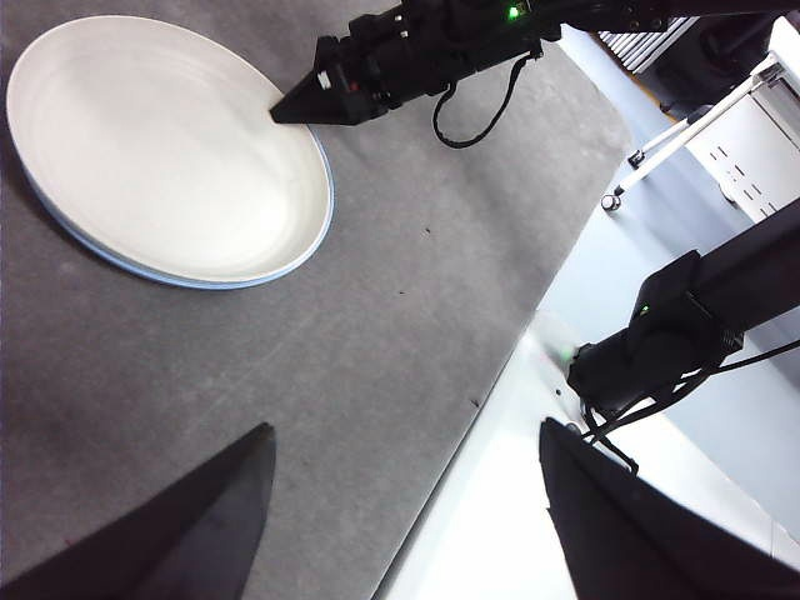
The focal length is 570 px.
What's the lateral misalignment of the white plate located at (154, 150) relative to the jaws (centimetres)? 17 centimetres left, approximately.
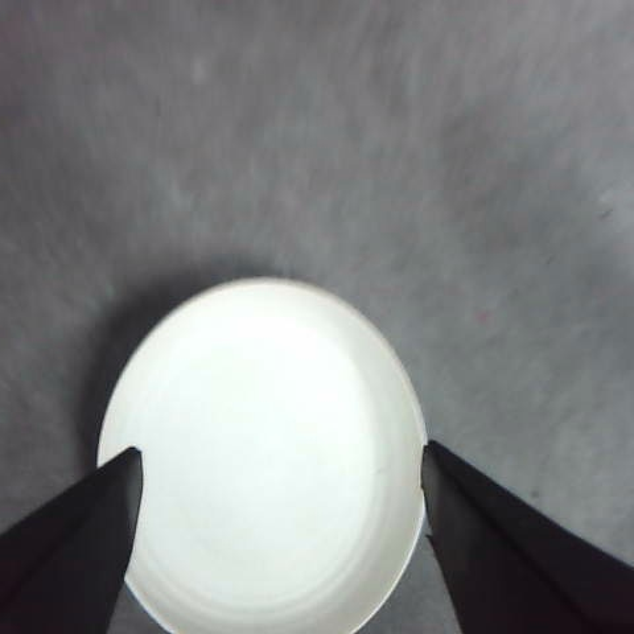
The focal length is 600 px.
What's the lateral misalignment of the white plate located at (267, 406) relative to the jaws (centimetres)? 1 centimetre left, approximately.
